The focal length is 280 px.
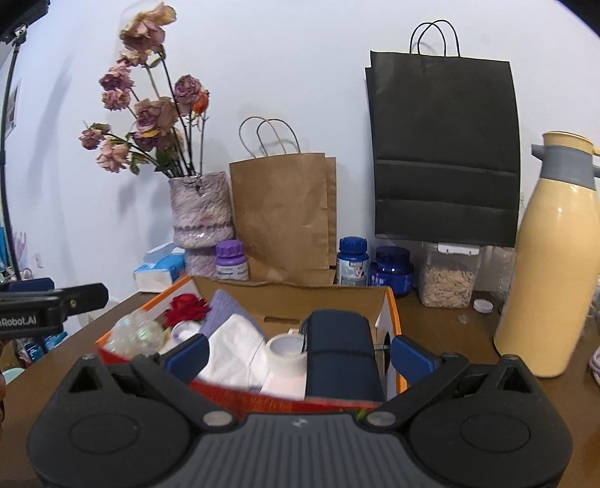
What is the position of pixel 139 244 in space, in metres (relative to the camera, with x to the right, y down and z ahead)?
(-0.484, -0.081, 0.732)

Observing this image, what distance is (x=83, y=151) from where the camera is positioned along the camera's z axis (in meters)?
0.677

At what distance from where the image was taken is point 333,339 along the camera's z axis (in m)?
0.271

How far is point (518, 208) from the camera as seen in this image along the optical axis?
34.3 cm

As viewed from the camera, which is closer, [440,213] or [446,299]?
[440,213]

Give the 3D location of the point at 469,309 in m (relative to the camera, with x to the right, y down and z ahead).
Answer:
(0.307, 0.070, 0.440)

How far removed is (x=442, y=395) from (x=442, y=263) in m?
0.416

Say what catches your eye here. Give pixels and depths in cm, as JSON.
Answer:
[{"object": "tape roll", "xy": [287, 347], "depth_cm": 30.7}, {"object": "dark blue cylinder", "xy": [341, 353], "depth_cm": 25.7}, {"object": "red rose", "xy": [186, 304], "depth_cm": 30.5}, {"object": "orange-edged cardboard box", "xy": [393, 319], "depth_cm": 30.5}]

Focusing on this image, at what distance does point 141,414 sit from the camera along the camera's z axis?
5.0 cm

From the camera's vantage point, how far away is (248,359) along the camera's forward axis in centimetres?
29.5

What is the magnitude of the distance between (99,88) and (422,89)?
36.97 inches

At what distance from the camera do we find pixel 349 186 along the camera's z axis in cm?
53.0

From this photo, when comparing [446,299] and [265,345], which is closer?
[265,345]

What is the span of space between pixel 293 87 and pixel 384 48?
8.21 inches

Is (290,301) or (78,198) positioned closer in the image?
(290,301)

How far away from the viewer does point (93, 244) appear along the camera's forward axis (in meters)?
0.800

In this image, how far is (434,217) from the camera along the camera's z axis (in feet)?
1.304

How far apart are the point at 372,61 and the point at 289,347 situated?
449 mm
